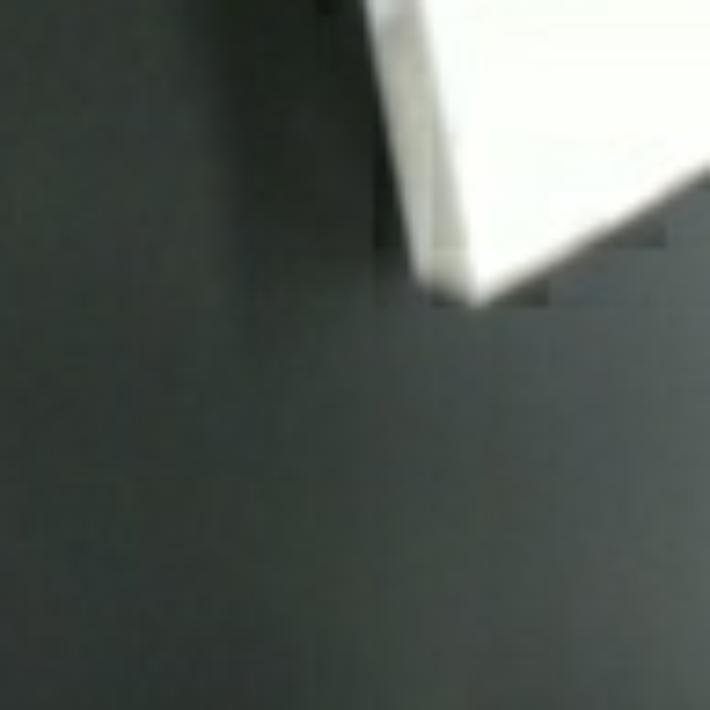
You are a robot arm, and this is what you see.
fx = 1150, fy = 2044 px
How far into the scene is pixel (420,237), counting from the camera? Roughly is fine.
Roughly 14 cm.
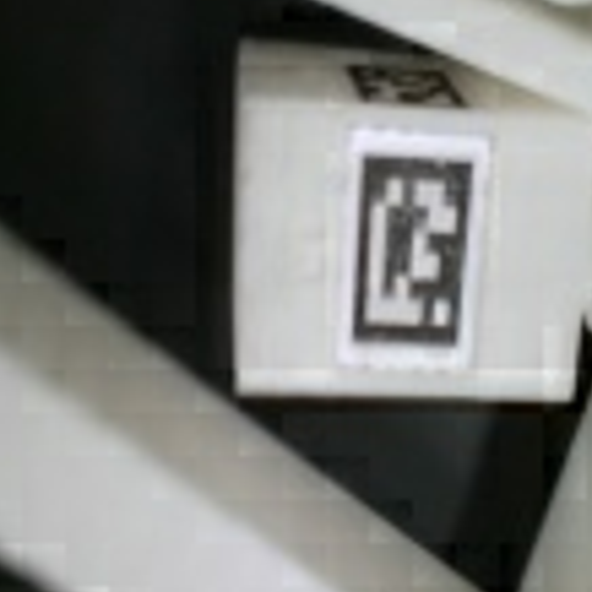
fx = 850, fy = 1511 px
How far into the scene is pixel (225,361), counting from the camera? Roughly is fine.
Roughly 18 cm.
